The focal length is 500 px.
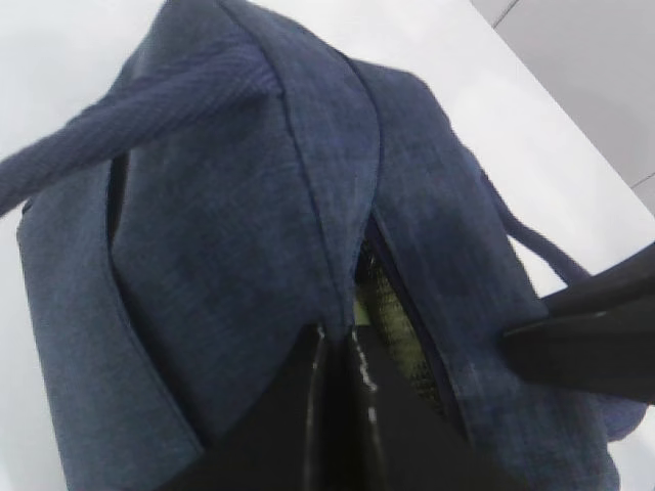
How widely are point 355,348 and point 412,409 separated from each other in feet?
0.06

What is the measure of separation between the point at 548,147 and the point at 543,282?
0.688 feet

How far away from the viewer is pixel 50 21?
1.254 feet

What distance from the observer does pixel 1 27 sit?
36.1cm

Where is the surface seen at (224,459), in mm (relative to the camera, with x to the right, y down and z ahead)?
(-14, 32, 70)

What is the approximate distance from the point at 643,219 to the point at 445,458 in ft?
2.22

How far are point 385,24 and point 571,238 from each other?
31.8 centimetres

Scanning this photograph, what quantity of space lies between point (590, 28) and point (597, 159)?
166mm

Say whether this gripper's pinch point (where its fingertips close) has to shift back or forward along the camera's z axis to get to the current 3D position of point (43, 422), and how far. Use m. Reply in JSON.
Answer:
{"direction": "forward", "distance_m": 0.129}

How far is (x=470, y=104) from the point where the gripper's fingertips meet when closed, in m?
0.52

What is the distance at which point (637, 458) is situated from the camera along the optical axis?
0.42m

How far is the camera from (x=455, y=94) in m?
0.58

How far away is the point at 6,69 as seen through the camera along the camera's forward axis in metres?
0.34

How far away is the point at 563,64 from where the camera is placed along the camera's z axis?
687 mm

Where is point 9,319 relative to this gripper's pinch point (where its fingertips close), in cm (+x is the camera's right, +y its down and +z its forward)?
(-16.8, 1.6, 14.5)

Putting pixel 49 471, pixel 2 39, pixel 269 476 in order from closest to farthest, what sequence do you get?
1. pixel 269 476
2. pixel 49 471
3. pixel 2 39

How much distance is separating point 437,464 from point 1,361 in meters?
0.26

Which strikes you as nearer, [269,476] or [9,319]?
[269,476]

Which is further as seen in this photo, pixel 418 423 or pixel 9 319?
pixel 9 319

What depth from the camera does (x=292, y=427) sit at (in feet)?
0.27

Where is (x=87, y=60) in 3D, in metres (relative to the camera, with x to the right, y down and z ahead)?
(-0.178, -0.125, 0.377)

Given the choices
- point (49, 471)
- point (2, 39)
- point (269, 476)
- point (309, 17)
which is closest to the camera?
point (269, 476)

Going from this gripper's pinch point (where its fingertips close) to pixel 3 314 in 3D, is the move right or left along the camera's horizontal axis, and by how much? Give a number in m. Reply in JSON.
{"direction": "left", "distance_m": 0.172}

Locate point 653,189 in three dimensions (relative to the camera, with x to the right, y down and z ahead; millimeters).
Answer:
(433, -52, 675)

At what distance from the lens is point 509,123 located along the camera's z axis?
1.971ft

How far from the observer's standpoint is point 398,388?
3.66 inches

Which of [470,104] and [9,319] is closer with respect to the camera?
[9,319]
